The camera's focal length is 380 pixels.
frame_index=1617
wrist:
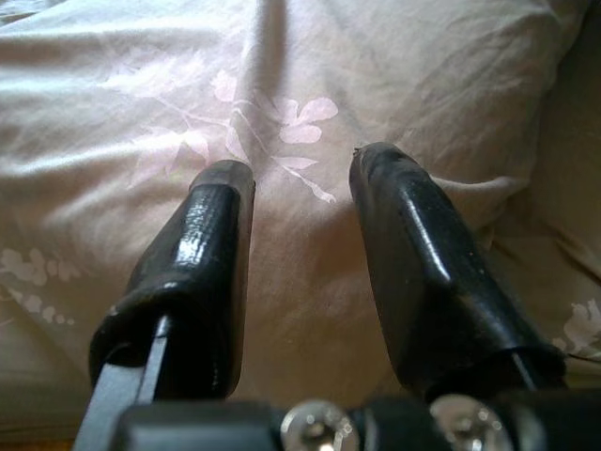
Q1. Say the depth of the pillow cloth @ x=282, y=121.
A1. approx. 0.186 m

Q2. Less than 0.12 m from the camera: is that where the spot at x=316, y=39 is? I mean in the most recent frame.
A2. nope

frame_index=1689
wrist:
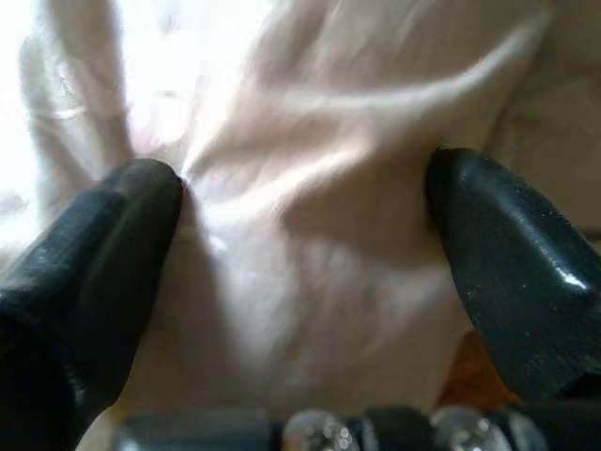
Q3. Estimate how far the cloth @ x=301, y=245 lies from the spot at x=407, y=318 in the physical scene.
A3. approx. 0.033 m

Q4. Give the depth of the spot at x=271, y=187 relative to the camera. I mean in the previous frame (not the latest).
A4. approx. 0.161 m

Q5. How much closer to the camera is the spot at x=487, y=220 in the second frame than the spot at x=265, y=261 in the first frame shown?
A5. 0.074 m

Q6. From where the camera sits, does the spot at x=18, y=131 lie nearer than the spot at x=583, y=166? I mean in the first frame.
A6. yep

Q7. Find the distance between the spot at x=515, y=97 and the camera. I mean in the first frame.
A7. approx. 0.221 m

